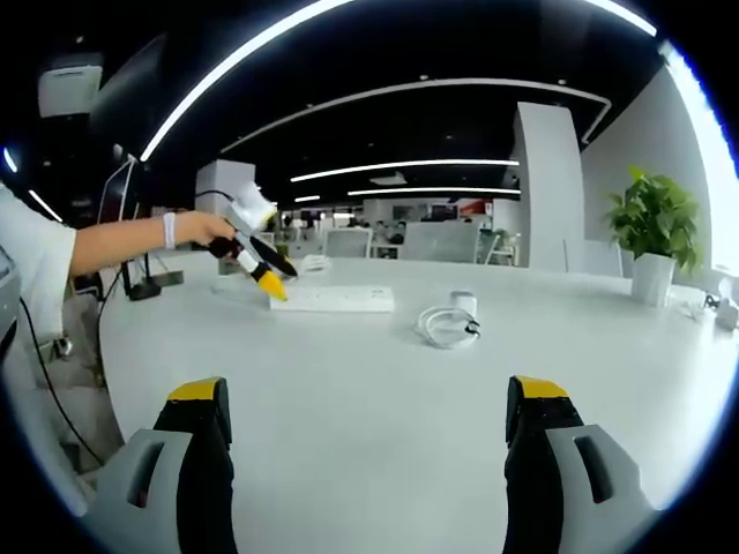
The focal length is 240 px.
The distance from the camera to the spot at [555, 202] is 216.8 cm.
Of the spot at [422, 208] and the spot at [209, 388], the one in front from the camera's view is the spot at [209, 388].
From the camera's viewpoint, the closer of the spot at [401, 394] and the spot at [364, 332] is the spot at [401, 394].
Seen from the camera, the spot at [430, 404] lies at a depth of 16.5 cm.
